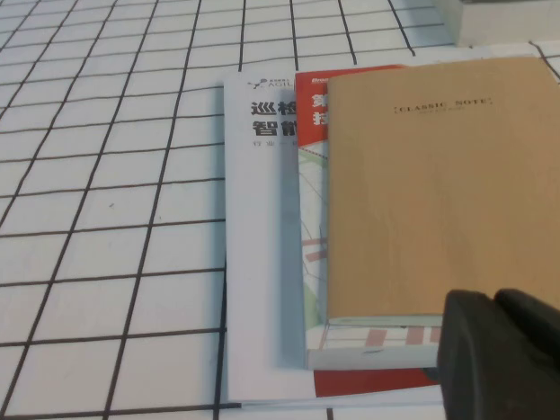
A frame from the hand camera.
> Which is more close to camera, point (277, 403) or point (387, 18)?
Point (277, 403), by the look of it.
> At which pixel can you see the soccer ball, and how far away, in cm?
I'd need a view that shows the soccer ball, and this one doesn't.
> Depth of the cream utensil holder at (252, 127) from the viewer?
I don't see any cream utensil holder in this image.
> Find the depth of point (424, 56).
The depth is 48.0 centimetres.
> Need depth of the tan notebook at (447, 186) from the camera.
Somewhere near 30.4 centimetres.
